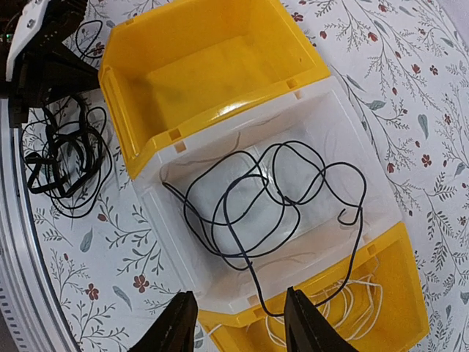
Question: Forward gap along the gripper's axis between gripper tips and the translucent white plastic bin located at column 316, row 115?
Answer: 14.1 cm

Question: From the fingertips, how far forward (along the gripper axis) is the yellow plastic bin located at column 186, row 65?
Answer: 20.9 cm

Question: If the end effector should aim straight at the yellow plastic bin located at column 186, row 65, what in-plane move is needed?
Answer: 5.2 cm to the left, then 8.7 cm up

Question: Lateral offset direction of the translucent white plastic bin located at column 316, row 115 relative to the TCP: left or right?
Answer: right

